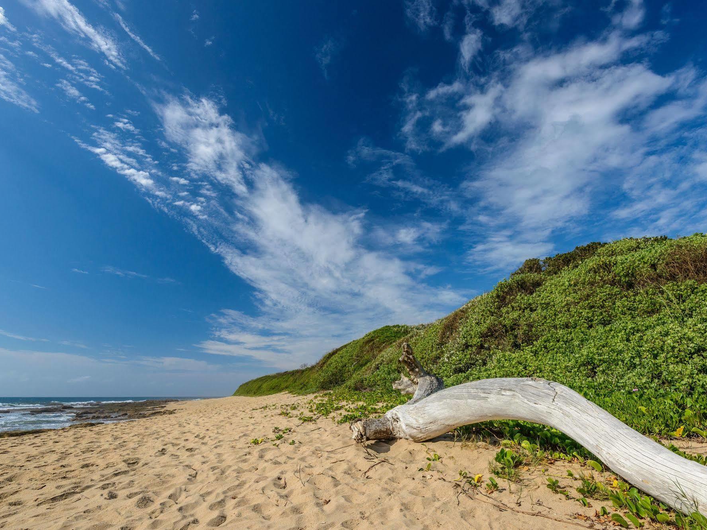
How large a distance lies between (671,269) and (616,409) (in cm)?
627

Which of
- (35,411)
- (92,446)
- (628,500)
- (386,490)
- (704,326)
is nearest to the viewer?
(628,500)

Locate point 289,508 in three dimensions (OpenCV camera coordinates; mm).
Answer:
(-768, 2965, 4161)

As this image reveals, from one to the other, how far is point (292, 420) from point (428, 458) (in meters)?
6.35

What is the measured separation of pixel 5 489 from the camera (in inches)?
232

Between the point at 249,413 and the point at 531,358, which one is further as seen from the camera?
the point at 249,413

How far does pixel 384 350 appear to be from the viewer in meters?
23.8

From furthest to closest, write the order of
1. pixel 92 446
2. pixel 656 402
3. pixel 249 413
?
pixel 249 413 → pixel 92 446 → pixel 656 402

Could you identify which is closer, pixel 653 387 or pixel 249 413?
pixel 653 387

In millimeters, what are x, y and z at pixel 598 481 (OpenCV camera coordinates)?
(2934, 2594, 4027)

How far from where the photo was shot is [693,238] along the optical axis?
10709 mm

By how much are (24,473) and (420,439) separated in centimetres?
775

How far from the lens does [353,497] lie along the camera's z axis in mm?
4334

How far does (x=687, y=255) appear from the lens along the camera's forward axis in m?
9.70

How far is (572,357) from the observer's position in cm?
886

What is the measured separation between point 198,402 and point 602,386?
45092 millimetres

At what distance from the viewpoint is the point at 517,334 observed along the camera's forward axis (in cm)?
1181

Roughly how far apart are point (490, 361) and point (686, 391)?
558 cm

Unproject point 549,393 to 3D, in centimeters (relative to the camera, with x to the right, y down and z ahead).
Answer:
(274, 181, 472)

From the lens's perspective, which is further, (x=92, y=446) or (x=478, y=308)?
(x=478, y=308)

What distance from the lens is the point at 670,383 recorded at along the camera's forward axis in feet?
21.6

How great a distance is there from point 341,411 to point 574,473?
25.0 feet

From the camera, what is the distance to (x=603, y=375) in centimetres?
769
